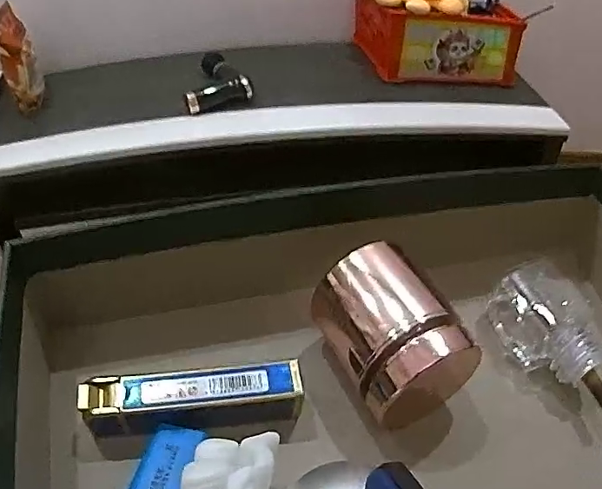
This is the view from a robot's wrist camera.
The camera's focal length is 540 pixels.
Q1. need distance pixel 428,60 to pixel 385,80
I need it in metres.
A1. The distance is about 0.102 m.

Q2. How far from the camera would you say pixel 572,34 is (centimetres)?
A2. Roughly 127.1 cm from the viewpoint.

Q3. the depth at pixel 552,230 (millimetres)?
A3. Its depth is about 249 mm.

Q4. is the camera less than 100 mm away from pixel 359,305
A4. no

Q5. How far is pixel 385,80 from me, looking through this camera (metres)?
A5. Approximately 1.045 m.

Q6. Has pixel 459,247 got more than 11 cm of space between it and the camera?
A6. yes

